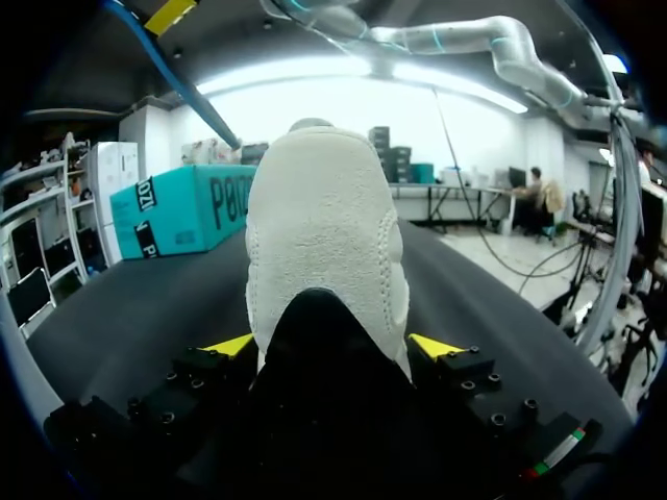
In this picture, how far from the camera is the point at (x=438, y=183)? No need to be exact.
~9 feet.
